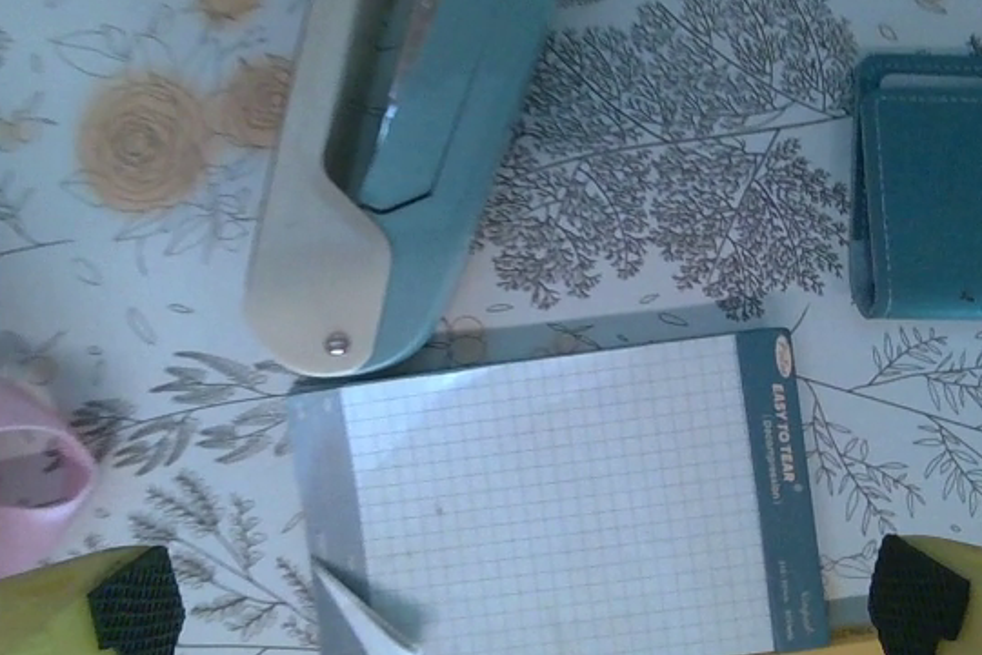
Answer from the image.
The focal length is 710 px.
[request] If the gripper were lined up over the wallet but meant to reach the notepad, which way should it shift in the image, right or left?
[reply] left
[request] If the arm carries something sideways from the wallet to the notepad, which direction does it move across the picture, right or left?
[reply] left
[request] Cropping slivers off the image's lower edge, which object is lost sooner, the stapler or the notepad?
[reply] the notepad
